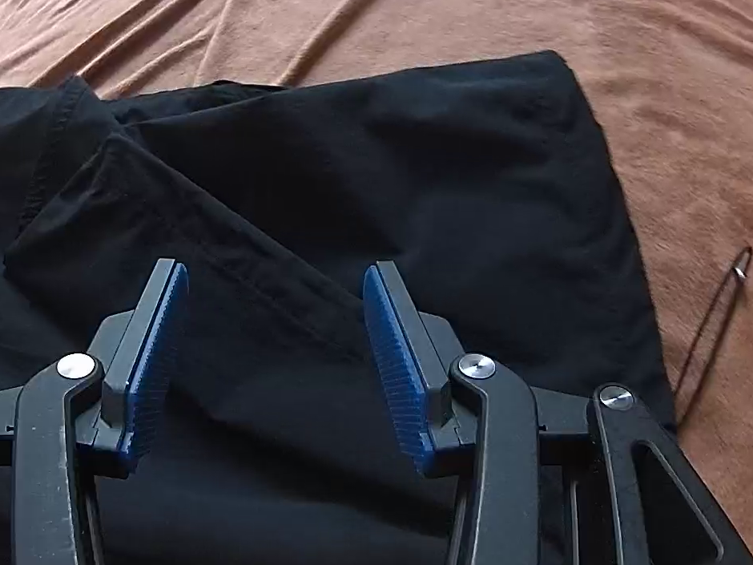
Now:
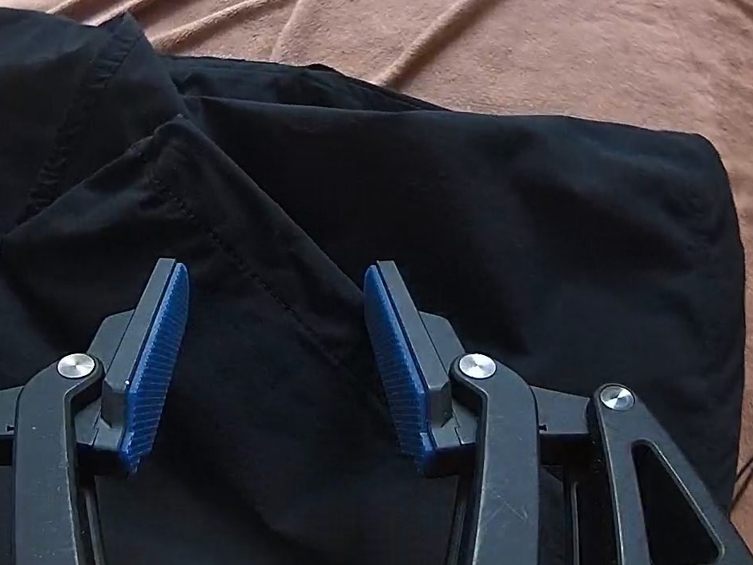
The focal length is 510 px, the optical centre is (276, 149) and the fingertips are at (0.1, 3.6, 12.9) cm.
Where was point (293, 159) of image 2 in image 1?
[199, 148]
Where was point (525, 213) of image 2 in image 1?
[384, 147]
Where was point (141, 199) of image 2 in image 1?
[92, 193]
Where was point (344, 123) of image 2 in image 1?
[231, 112]
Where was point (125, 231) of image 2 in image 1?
[85, 219]
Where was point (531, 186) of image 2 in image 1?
[384, 125]
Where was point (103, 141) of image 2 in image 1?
[67, 166]
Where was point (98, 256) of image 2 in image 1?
[75, 248]
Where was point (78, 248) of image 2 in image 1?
[57, 244]
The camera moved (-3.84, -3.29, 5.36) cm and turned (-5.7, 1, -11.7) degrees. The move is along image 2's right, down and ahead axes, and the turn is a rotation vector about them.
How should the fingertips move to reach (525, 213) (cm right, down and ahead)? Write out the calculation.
Match in image 1: (384, 147)
Lens distortion: too large to triangulate
Depth: about 16.0 cm
Right of the camera: about 8.6 cm
Down from the camera: about 2.2 cm
Offset = (right, down, depth) - fingertips = (8.6, 2.2, 16.0) - (0.1, 3.6, 12.9) = (8.5, -1.4, 3.1) cm
Between the fingers? no
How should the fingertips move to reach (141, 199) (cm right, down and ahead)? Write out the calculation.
Match in image 1: (92, 193)
Lens distortion: small
With the camera's turn undone = (92, 193) rotated by (5.7, -1, 11.7) degrees = (82, 103)
Disparity in y = 103 - 199 = -96 px
Pixels from centre = 103 - 149 = -46 px
Depth = (focal length * move down - pixels from centre * move ahead) / disparity = (510 * (-3.29) - (-46) * 5.36) / (-96) = (-1677.9 - (-246.56)) / (-96) = -1431.34 / (-96) = 14.9 cm
Right of the camera: about -4.1 cm
Down from the camera: about 1.5 cm
Offset = (right, down, depth) - fingertips = (-4.1, 1.5, 14.9) - (0.1, 3.6, 12.9) = (-4.2, -2.1, 2.0) cm
Between the fingers? no
